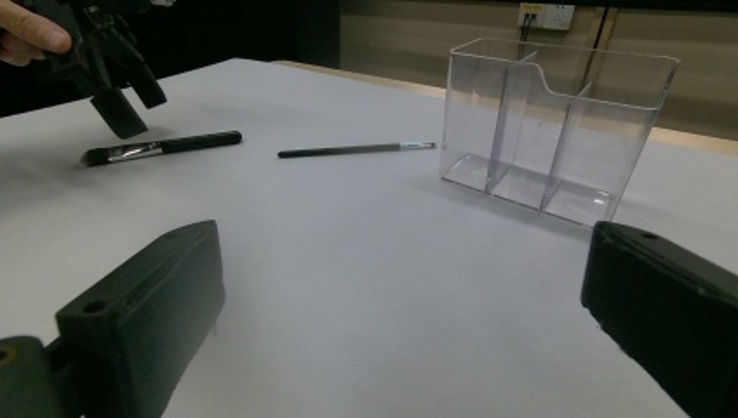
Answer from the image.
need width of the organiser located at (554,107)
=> Approx. 0.12 m.
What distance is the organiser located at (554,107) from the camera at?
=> Approx. 0.23 m.
